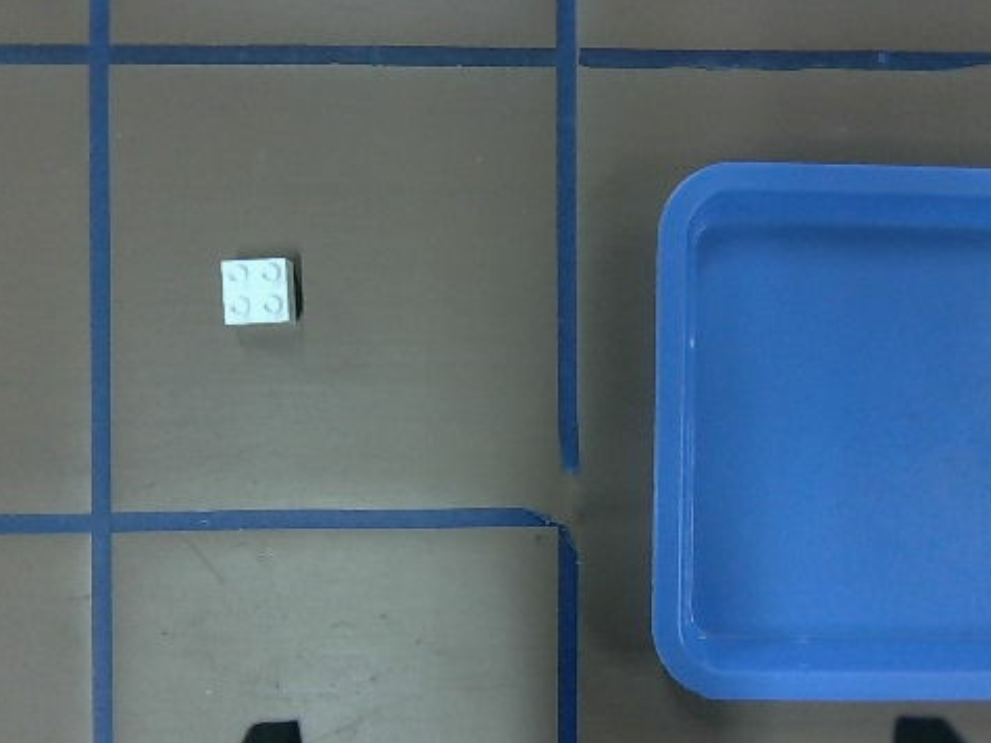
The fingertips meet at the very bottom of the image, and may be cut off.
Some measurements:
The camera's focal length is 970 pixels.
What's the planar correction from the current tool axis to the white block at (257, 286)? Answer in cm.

left 15.1, up 7.0

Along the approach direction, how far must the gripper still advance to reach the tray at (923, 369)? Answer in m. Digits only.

0.355

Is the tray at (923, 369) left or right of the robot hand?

right

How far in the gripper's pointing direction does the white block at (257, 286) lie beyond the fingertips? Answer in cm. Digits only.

33.5

